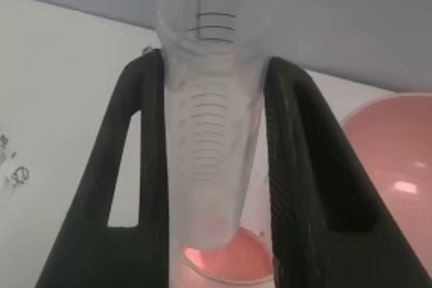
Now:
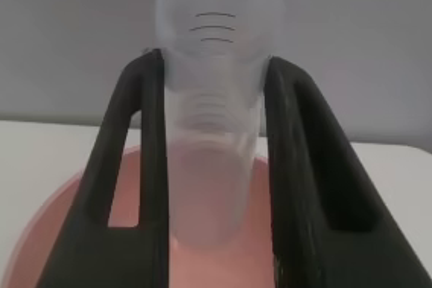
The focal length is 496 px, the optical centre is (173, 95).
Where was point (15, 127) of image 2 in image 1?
hidden
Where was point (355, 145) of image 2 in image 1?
out of view
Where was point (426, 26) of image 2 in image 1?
out of view
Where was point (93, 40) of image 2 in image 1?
[370, 17]
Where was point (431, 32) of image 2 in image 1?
out of view
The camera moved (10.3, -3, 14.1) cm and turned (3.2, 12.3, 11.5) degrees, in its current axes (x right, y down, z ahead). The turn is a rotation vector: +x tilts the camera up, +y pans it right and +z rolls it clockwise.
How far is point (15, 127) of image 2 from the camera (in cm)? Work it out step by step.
Same point in image 1: hidden, so can't triangulate
Depth ≈ 33.7 cm
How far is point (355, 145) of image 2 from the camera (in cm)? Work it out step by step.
Same point in image 1: out of view, so can't triangulate
Depth ≈ 33.6 cm
